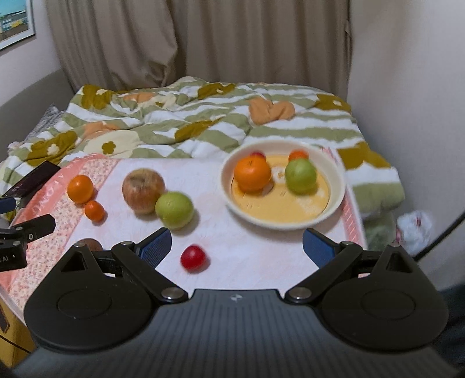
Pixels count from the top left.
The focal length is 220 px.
Compare the depth of the green apple seen at (x=301, y=175) and the red cherry tomato seen at (x=192, y=257); which is closer to the camera? red cherry tomato
Please tell me the depth of the large orange seen at (x=252, y=171) as seen from the camera. (in cm) Number only. 32.2
Teleop here, how wide is the large orange seen at (x=252, y=171) so I can set the jaws in cm? Number only. 5.5
